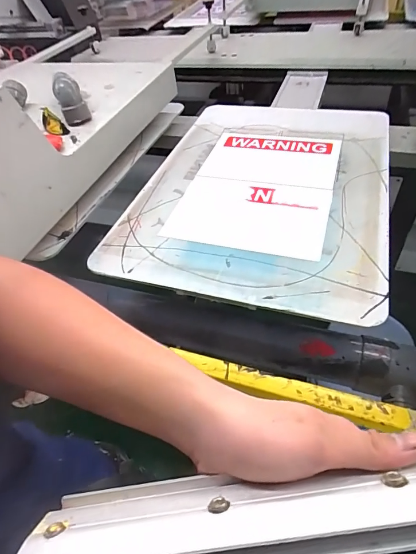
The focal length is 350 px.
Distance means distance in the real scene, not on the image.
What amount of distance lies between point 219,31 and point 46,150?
1768 millimetres

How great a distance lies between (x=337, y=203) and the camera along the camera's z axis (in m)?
0.852

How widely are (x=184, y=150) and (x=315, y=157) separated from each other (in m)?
0.396

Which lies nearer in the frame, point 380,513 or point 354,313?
point 380,513

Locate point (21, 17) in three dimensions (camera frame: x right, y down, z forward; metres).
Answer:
(-0.856, -1.193, 1.613)

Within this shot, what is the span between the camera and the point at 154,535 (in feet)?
0.588

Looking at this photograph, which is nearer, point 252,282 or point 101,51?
point 252,282

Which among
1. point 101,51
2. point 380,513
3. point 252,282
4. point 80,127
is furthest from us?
point 101,51

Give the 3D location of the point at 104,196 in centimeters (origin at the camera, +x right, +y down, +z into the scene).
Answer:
(-27.5, -21.4, 93.0)

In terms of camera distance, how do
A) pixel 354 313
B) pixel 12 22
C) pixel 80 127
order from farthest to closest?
pixel 12 22 → pixel 80 127 → pixel 354 313

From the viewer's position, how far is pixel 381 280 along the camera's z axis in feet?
2.174

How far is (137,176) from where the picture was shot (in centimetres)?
160.8

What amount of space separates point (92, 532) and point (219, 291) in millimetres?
496

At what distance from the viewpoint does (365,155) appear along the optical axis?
988 mm

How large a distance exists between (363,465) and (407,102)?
2382 millimetres

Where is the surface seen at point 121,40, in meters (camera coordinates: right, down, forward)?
(-0.510, -1.391, 2.064)

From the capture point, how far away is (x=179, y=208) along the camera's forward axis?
0.872 m

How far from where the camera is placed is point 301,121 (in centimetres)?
119.2

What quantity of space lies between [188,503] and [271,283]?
0.508 m

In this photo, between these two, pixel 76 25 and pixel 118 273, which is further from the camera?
pixel 76 25

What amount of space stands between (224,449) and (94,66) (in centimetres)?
147.8

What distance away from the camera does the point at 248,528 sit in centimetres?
17.3

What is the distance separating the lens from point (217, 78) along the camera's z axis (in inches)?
68.41
